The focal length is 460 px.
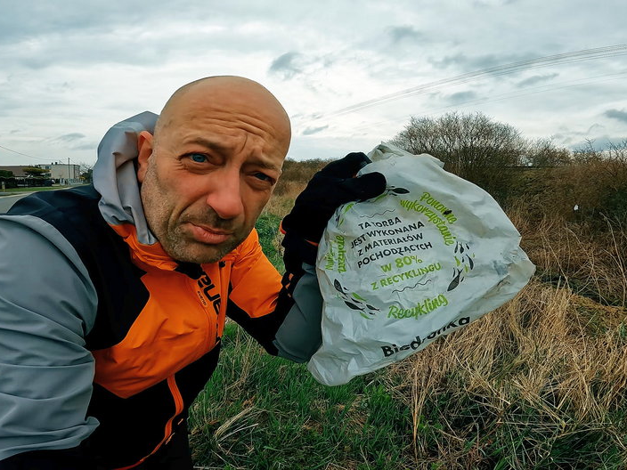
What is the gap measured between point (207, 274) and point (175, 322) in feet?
0.74

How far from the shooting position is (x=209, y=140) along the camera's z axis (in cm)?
130

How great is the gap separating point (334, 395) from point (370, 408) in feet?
0.74

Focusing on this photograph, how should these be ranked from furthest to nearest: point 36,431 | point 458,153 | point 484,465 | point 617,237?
1. point 458,153
2. point 617,237
3. point 484,465
4. point 36,431

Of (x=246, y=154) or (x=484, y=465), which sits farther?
(x=484, y=465)

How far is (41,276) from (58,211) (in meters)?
0.23

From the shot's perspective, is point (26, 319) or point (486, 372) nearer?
point (26, 319)

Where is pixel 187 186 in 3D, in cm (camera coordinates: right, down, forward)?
(-37, -14, 133)

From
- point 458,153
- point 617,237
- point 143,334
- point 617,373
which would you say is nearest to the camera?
point 143,334

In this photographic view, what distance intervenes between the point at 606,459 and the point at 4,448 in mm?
2542

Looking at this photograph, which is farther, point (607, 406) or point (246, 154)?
point (607, 406)

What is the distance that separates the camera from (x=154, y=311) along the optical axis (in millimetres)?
1326

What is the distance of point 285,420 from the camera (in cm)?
259

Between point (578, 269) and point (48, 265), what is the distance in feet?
26.5

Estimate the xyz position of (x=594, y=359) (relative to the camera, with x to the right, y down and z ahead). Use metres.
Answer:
(1.97, 0.87, 3.22)

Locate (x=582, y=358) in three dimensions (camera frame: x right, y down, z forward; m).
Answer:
(1.85, 0.85, 3.15)

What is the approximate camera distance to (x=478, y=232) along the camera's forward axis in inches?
67.3

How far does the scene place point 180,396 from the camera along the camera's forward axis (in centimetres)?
163

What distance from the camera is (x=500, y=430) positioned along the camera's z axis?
8.22 feet

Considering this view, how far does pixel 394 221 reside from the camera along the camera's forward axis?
5.64 feet

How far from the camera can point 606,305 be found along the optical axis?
19.0 ft

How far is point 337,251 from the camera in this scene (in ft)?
5.51

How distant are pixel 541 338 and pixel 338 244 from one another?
258 cm
